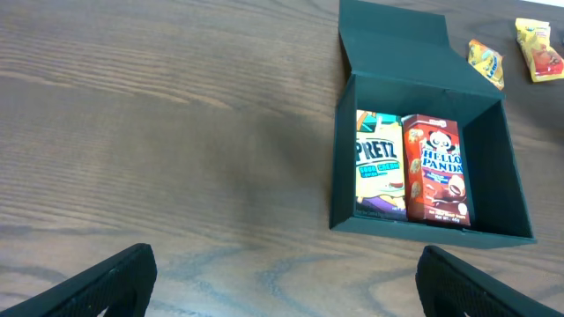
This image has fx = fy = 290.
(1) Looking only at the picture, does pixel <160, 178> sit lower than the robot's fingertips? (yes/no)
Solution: No.
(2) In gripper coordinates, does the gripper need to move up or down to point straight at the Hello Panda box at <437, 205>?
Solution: Down.
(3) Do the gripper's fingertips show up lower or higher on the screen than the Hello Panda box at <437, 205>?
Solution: Lower.
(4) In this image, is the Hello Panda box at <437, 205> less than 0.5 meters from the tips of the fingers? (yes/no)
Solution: Yes.
